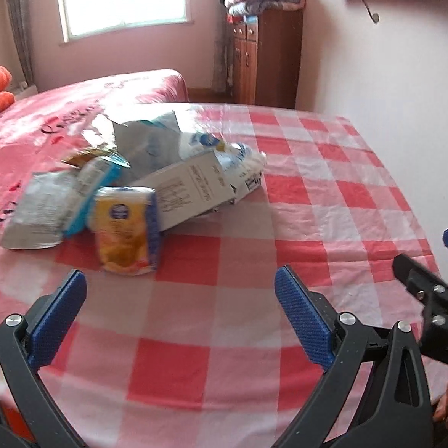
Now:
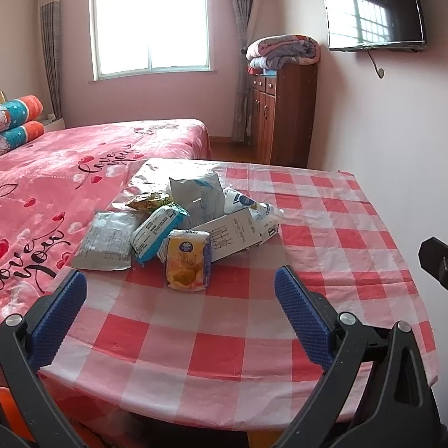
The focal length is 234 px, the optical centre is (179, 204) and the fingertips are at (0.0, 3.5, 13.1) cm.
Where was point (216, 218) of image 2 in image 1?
[167, 168]
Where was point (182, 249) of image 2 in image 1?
[114, 215]
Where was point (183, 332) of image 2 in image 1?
[122, 337]
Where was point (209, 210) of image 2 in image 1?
[161, 158]
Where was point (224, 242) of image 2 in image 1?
[178, 201]
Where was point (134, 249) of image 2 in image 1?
[61, 219]
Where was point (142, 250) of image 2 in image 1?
[69, 219]
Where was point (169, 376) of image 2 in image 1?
[103, 398]
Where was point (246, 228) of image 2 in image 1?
[211, 179]
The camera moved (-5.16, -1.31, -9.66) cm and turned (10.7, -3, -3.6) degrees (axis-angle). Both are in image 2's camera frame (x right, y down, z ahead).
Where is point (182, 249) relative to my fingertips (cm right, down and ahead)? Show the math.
Same point in image 1: (114, 215)
Lens distortion: small
Corrected for the turn = (114, 215) rotated by (-10.7, 3, 3.6) degrees = (124, 255)
Disparity in x = 124 - 182 = -58 px
Pixels from centre = 124 - 179 = -55 px
Depth = (focal length * move right - pixels from centre * move ahead) / disparity = (234 * (-5.16) - (-55) * (-9.66)) / (-58) = (-1207.44 - 531.3) / (-58) = -1738.74 / (-58) = 30.0 cm
Right of the camera = (x - centre x) * depth / focal length = (182 - 179) * 30.0 / 234 = 0.4 cm
Down from the camera = (y - centre y) * depth / focal length = (249 - 204) * 30.0 / 234 = 5.8 cm
From the fingertips = (right, down, depth) - fingertips = (0.4, 5.8, 30.0) - (0.0, 3.5, 13.1) = (0.4, 2.3, 16.9) cm
Would the fingertips close on that exact spot? no
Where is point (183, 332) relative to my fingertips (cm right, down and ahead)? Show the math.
Same point in image 1: (122, 337)
Lens distortion: too large to triangulate
Estimated depth ~ 24.2 cm
Right of the camera ~ 0.5 cm
Down from the camera ~ 14.8 cm
From the fingertips = (right, down, depth) - fingertips = (0.5, 14.8, 24.2) - (0.0, 3.5, 13.1) = (0.5, 11.3, 11.1) cm
Would the fingertips close on that exact spot? no
